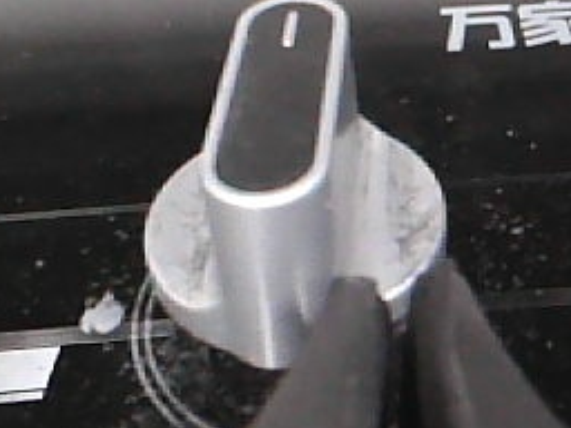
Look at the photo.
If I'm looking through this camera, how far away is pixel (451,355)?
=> 0.088 metres.
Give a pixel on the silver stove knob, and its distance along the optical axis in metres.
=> (291,179), 0.130 metres
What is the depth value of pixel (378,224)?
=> 0.149 metres.
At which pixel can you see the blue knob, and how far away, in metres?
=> I can't answer that: there isn't a blue knob in the photo.
